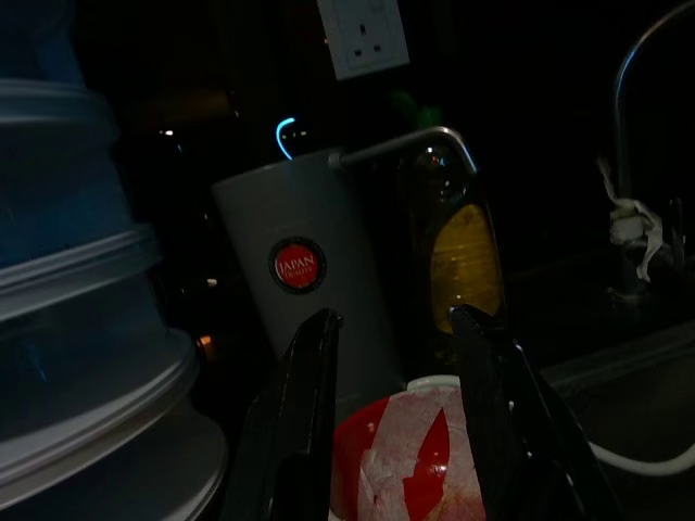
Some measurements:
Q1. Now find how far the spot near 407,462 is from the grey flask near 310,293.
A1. 14.8cm

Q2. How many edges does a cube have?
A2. A cube has twelve edges.

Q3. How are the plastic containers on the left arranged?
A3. Stacked on top of each other.

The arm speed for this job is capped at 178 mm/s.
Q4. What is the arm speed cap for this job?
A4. The arm speed is capped at 178 mm/s.

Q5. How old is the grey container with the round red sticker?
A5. Can't tell from the photo.

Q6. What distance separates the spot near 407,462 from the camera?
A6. 30.7cm

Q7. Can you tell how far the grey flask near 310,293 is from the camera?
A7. 36.8cm

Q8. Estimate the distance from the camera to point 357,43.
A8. 46.0cm

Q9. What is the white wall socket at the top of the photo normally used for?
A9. It is used to plug in electrical appliances and give them power.

